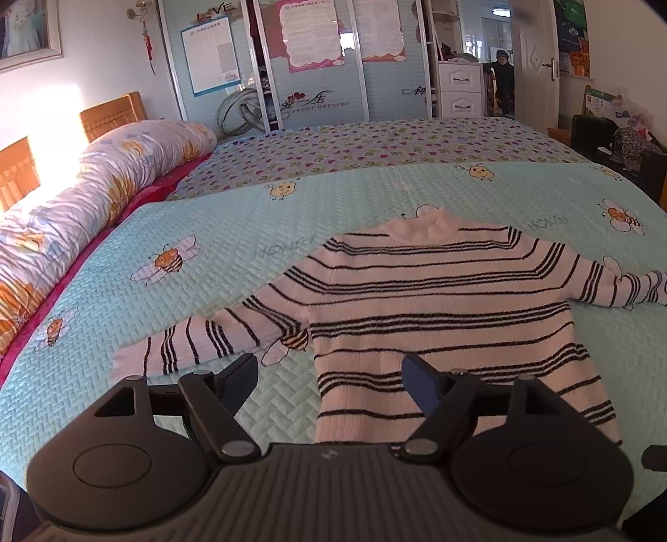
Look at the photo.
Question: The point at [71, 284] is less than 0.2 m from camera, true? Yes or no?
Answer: no

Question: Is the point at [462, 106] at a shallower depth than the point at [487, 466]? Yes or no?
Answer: no

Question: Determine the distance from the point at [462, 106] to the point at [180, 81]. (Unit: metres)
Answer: ~2.24 m

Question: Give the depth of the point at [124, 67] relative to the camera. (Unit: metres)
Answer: ~1.25 m

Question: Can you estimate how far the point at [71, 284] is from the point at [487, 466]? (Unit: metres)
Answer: ~0.88 m

